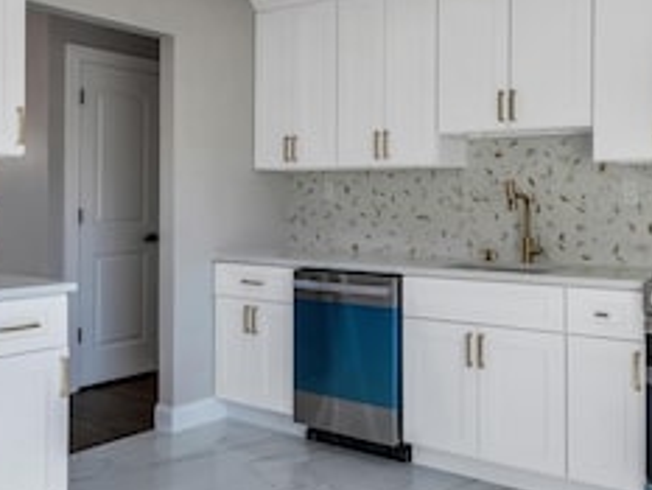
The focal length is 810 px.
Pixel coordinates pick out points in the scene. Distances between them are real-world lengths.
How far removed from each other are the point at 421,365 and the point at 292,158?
1463 mm

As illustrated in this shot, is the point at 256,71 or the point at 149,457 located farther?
the point at 256,71

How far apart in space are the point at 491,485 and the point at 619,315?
0.99 m

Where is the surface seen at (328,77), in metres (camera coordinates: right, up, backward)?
(0.02, 0.91, -4.32)

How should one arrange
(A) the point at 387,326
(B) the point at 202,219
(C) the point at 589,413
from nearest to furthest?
1. (C) the point at 589,413
2. (A) the point at 387,326
3. (B) the point at 202,219

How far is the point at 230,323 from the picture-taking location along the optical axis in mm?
4411

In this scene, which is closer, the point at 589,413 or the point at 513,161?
the point at 589,413

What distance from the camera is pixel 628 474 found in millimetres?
3077

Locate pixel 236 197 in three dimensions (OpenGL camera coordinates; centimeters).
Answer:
(-51, 28, -466)

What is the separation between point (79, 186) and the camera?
17.5 feet

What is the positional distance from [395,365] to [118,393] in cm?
225

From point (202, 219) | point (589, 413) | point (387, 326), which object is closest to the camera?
point (589, 413)

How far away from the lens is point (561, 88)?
3.47 meters

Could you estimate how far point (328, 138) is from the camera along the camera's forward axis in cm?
434

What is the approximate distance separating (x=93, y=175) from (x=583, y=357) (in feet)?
11.5

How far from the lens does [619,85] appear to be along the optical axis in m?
3.29

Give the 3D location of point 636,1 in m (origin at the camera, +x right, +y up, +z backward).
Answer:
(1.28, 1.01, -3.22)

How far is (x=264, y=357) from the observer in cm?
426

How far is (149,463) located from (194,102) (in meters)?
1.86

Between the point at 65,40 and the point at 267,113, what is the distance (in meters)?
1.51

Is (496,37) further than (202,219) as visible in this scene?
No

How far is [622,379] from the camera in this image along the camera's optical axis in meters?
3.08

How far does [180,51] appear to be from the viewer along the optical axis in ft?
14.0
